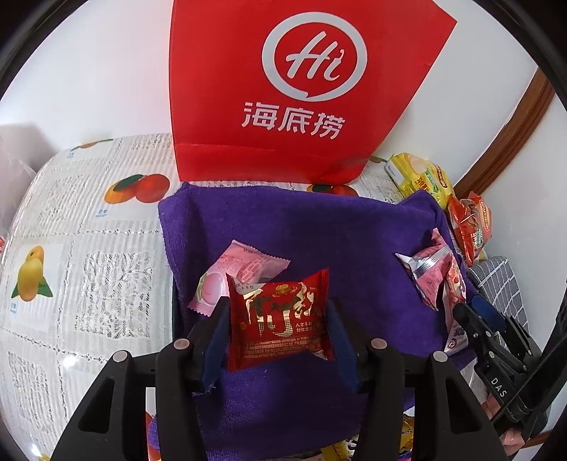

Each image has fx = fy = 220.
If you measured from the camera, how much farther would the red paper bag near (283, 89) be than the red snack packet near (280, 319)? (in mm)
37
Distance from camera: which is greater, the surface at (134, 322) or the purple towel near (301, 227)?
purple towel near (301, 227)
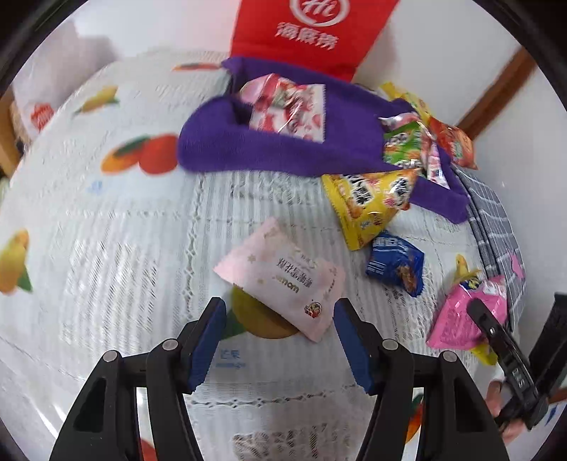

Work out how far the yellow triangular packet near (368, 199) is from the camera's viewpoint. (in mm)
160
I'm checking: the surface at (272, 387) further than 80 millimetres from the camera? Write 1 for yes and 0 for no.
1
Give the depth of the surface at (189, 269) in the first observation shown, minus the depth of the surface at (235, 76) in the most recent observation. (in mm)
-42
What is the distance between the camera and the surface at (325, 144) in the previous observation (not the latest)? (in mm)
201
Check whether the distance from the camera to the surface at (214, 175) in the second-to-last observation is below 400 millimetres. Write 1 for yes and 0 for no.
1
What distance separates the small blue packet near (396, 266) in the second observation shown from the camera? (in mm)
156
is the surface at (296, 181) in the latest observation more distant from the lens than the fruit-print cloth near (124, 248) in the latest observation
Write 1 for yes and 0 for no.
1
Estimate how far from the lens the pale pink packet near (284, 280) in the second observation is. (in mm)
132
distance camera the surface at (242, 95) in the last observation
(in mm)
204
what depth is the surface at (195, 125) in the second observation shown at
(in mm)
138
